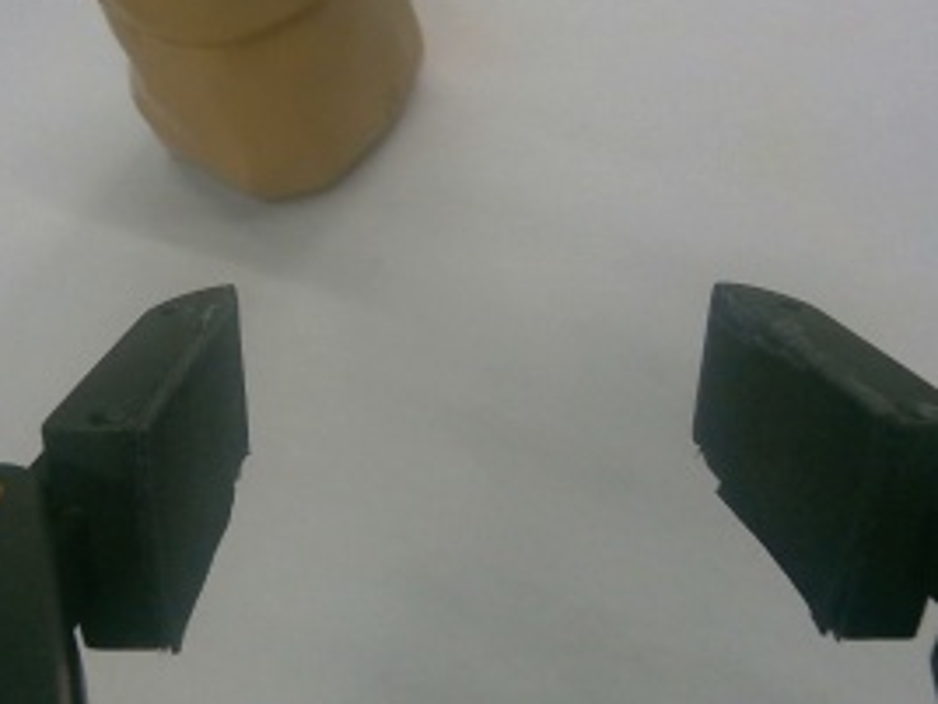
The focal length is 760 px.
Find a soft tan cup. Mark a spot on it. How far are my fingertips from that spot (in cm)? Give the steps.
Where the fingertips would meet: pixel (479, 387), depth: about 11.2 cm
Soft tan cup: pixel (267, 33), depth: about 17.1 cm
Forward = object depth - fingertip depth = 17.1 - 11.2 = 5.9 cm
Right of the fingertips: about -4.3 cm
Down from the fingertips: about -7.6 cm
Total distance = sqrt(forward^2 + right^2 + down^2) = sqrt(5.9^2 + (-4.3)^2 + (-7.6)^2) = 10.5 cm
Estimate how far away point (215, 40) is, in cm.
17.0
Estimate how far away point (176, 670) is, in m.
0.159
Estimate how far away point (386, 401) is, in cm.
18.9
